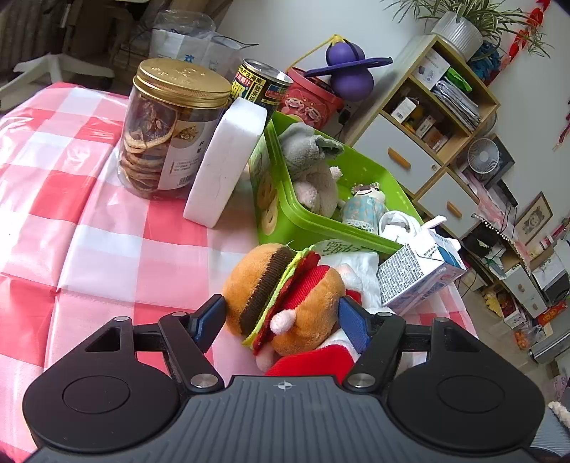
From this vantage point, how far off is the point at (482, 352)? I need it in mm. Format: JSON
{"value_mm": 60}

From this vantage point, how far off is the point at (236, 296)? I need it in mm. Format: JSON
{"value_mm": 147}

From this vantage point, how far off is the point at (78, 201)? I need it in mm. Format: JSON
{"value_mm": 176}

